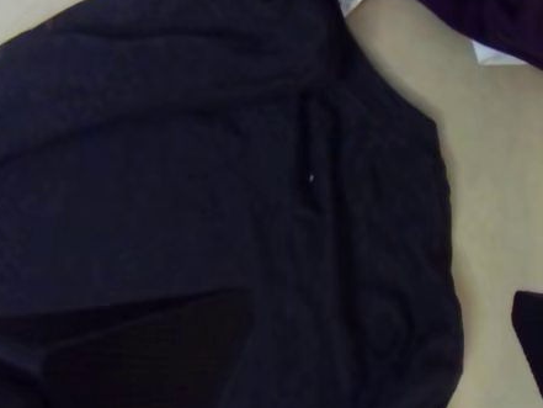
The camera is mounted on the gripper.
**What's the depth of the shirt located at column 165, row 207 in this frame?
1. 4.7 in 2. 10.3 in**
2.

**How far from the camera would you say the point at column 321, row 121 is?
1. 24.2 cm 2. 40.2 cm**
1.

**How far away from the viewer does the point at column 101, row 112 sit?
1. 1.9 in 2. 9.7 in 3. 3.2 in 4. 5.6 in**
2.

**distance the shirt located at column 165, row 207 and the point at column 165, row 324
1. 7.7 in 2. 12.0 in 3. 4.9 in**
1.

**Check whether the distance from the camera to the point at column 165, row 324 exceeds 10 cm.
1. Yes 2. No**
2.

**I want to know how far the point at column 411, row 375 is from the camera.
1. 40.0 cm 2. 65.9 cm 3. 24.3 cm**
3.

